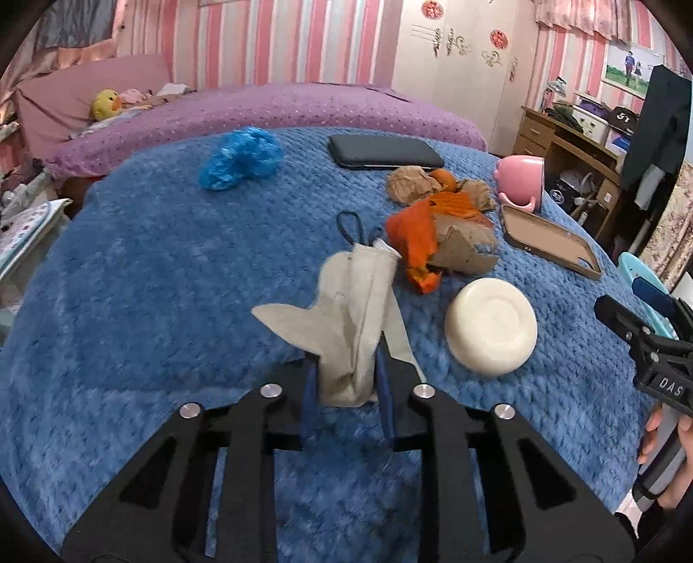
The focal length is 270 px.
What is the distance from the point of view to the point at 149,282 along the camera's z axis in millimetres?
147

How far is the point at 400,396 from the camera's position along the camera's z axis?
7.7 centimetres

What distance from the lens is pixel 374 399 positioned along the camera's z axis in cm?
10.8

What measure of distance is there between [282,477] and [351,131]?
438 mm

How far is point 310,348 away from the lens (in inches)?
3.91

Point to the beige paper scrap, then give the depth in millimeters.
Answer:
(355, 312), 116 millimeters

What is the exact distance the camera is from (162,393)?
97 mm

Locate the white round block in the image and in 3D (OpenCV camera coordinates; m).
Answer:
(491,331), at (0.080, 0.031, 0.130)

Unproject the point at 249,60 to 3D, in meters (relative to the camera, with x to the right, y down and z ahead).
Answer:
(-0.976, -2.166, 1.919)

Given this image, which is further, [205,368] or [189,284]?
[189,284]

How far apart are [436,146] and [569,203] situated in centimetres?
188.6

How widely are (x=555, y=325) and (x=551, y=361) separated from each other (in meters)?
0.039

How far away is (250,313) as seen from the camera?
144mm

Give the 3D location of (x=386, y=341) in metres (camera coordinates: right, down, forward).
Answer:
(0.018, 0.030, 0.116)

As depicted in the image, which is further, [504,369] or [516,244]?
[516,244]

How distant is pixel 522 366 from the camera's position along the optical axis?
0.133 m

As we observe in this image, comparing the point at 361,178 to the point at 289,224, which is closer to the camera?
the point at 289,224

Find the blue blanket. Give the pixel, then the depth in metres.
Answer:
(129, 281), 0.144 metres

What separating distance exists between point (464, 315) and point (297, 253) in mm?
117

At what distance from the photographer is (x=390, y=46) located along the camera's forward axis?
1.745 meters

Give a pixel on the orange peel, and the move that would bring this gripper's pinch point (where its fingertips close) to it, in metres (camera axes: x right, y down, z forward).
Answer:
(414, 236), offset (0.039, -0.057, 0.017)
